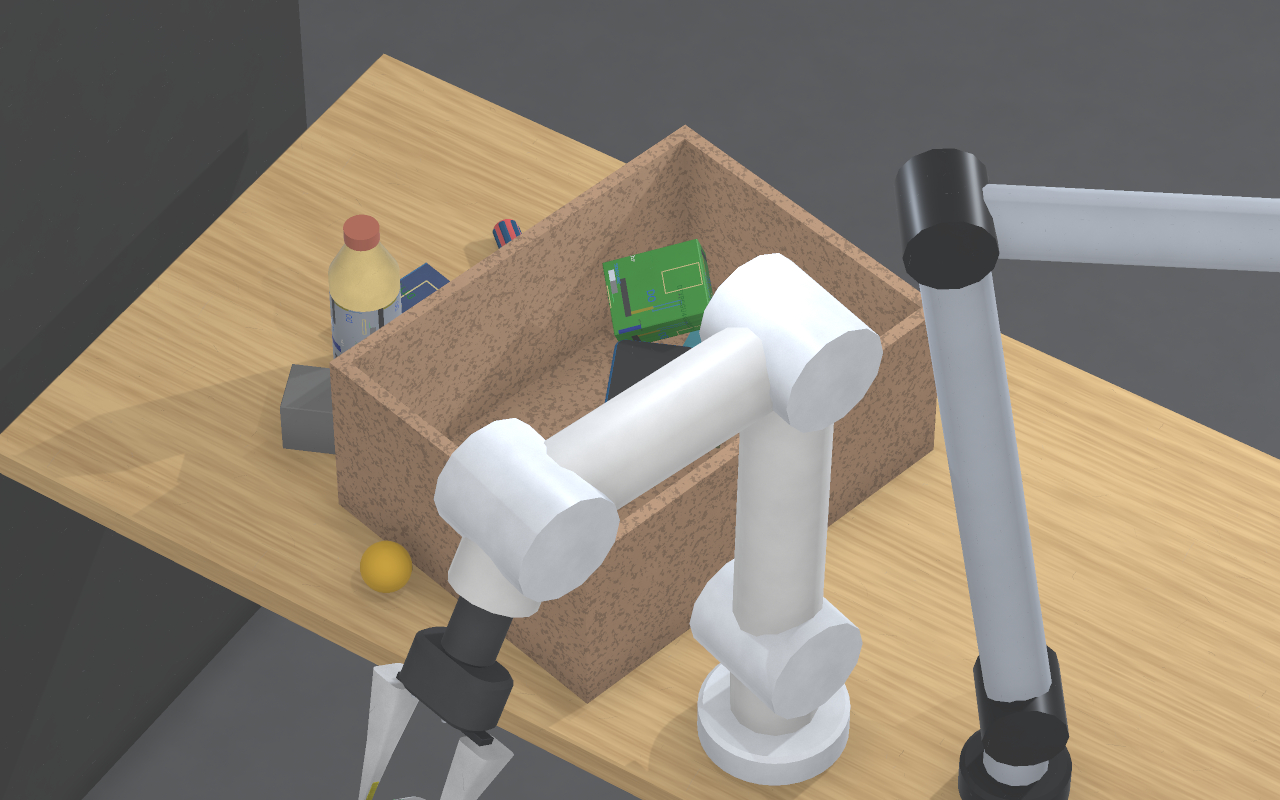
How far from the camera would you say the ball @ <386, 566> is? Tell me briefly.
Answer:
Close to 13.5 feet.
Find the depth of the surface at <591, 386>. Tell me briefly.
Answer:
The camera is 14.1 feet from the surface at <591, 386>.
please estimate depth for the bottle @ <362, 285>
Tell me briefly.
Answer:
About 13.8 feet.
So is the box @ <658, 292> further from the camera than 6.1 feet, would you say?
Answer:
Yes
I want to know how far the surface at <745, 420> is from the box @ <658, 292>. Tell me briefly.
Answer:
About 1.7 feet, straight-line.
How far back from the lens is the surface at <745, 420>? Tell me briefly.
Answer:
The depth is 12.1 feet.
